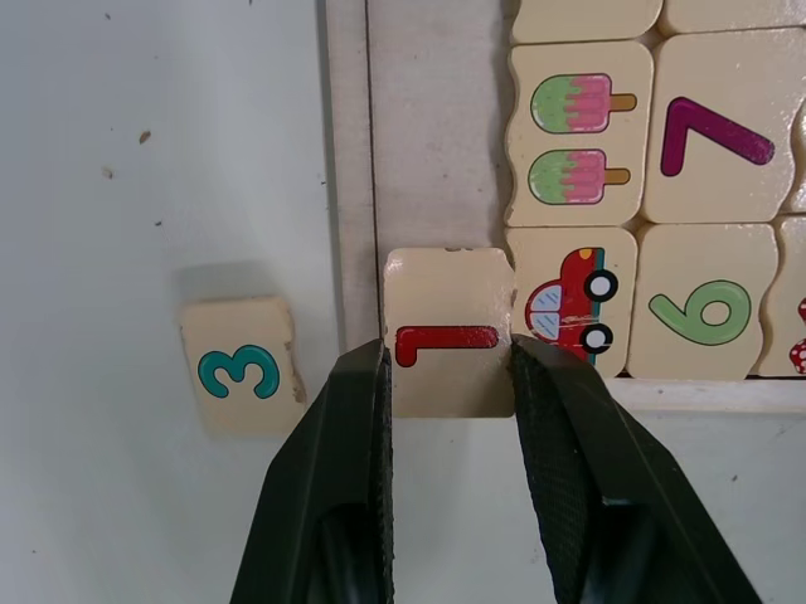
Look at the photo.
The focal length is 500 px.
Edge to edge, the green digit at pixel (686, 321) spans 1.8 cm.
